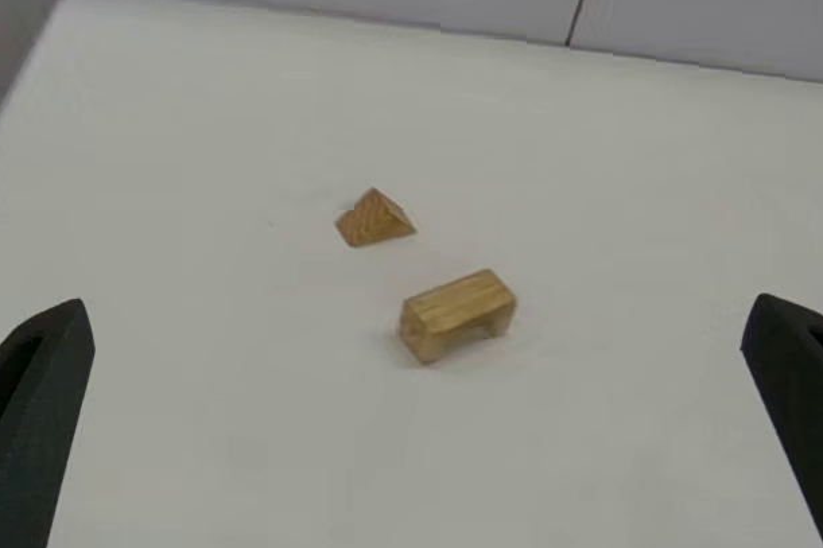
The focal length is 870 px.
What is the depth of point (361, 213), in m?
0.546
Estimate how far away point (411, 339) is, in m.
0.491
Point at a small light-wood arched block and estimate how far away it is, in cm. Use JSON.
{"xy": [458, 314], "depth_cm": 48.2}
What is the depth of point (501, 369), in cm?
49.8
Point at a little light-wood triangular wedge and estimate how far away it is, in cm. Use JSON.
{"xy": [376, 218], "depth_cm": 54.3}
